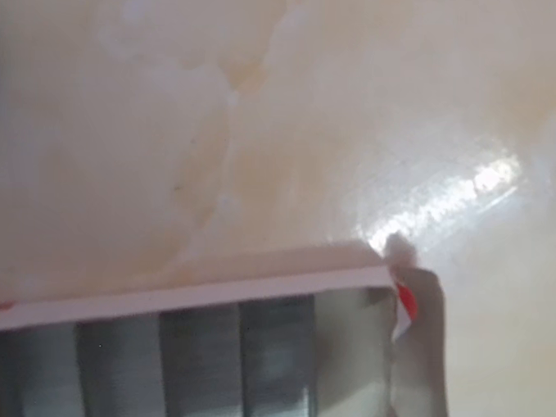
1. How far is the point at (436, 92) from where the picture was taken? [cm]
9.5 centimetres
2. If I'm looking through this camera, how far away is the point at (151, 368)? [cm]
10.3 centimetres
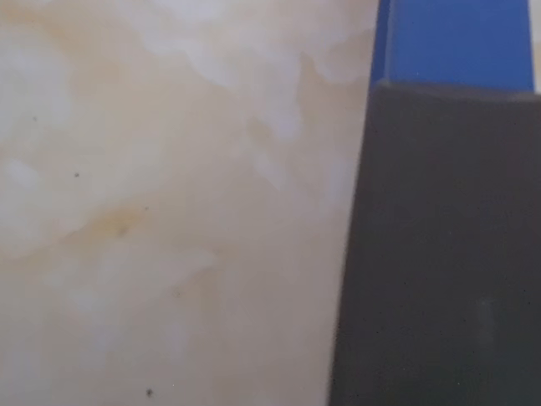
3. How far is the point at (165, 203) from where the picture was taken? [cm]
14.8 centimetres
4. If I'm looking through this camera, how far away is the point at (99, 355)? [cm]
14.2 centimetres
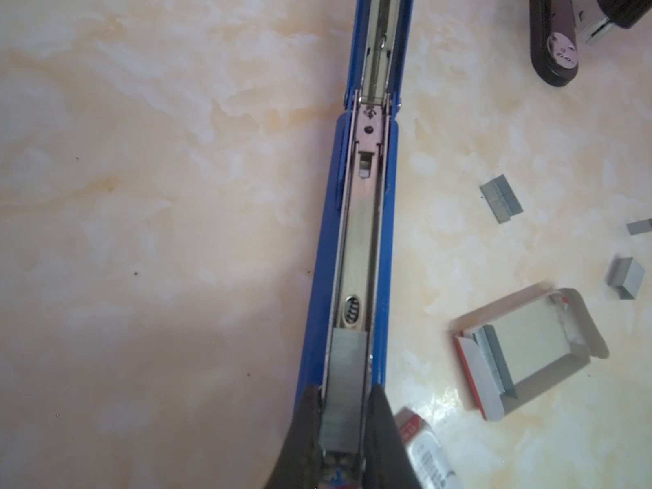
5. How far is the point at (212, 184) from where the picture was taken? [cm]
12.9 centimetres
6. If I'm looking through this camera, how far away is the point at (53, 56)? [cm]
12.5 centimetres
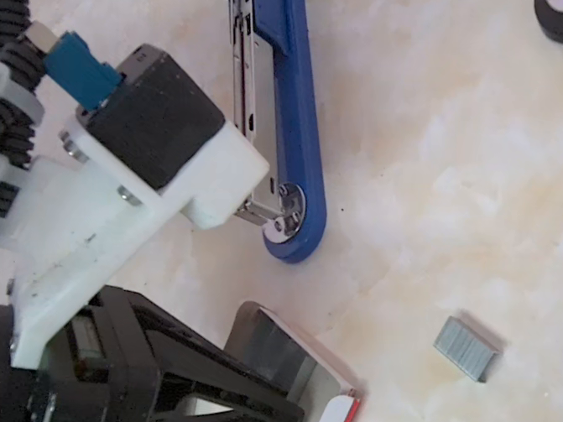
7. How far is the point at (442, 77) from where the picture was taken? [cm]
24.9 centimetres
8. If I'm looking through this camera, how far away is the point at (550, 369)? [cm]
17.4 centimetres
